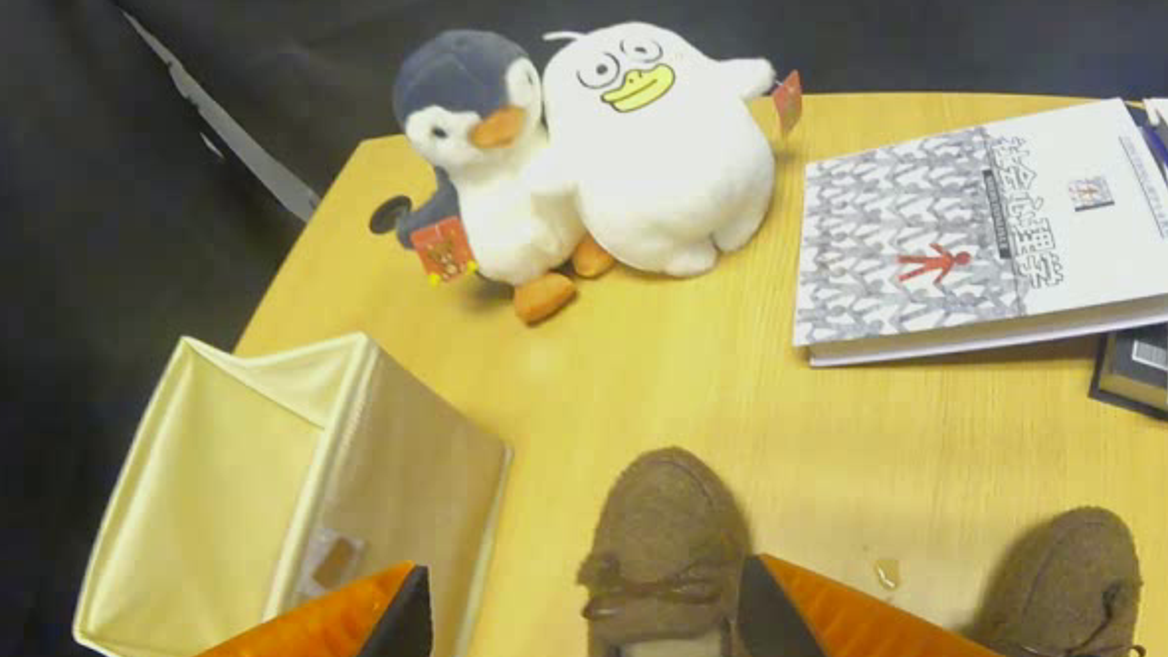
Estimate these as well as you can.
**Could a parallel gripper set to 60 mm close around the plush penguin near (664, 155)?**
No.

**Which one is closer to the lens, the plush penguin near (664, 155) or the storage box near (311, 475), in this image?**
storage box

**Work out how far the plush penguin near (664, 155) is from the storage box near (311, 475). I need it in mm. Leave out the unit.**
296

